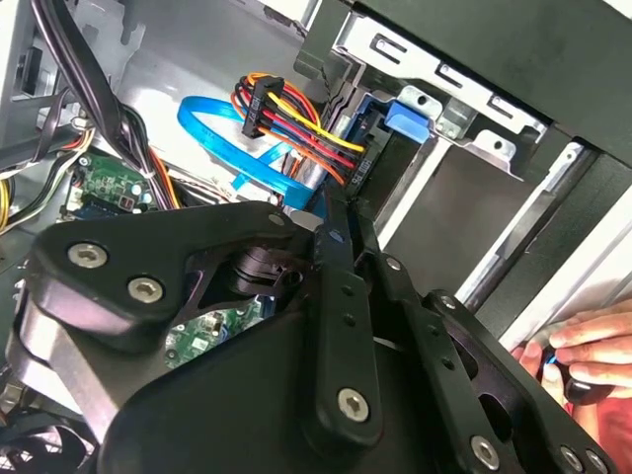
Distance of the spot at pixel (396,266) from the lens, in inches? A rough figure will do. 5 in
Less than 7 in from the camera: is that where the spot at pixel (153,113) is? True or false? false
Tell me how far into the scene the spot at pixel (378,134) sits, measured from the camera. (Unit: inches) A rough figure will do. 6 in
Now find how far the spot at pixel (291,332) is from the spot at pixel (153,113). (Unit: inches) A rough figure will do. 11 in
